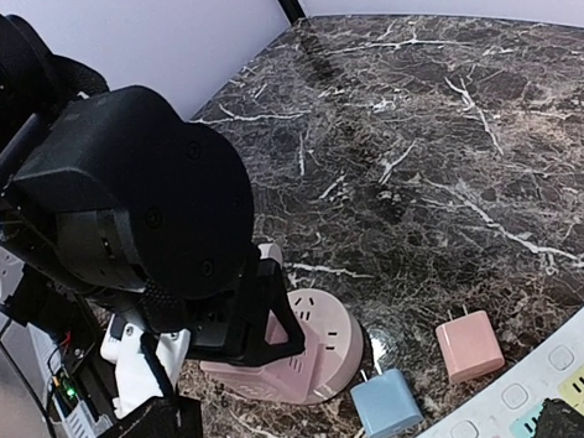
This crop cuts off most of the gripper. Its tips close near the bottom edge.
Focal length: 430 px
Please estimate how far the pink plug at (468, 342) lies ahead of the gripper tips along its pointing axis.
It's 16.5 centimeters.
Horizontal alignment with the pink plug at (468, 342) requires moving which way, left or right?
Right, that's it.
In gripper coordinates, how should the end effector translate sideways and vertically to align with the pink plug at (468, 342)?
Go 8.2 centimeters to the right and 12.5 centimeters down.
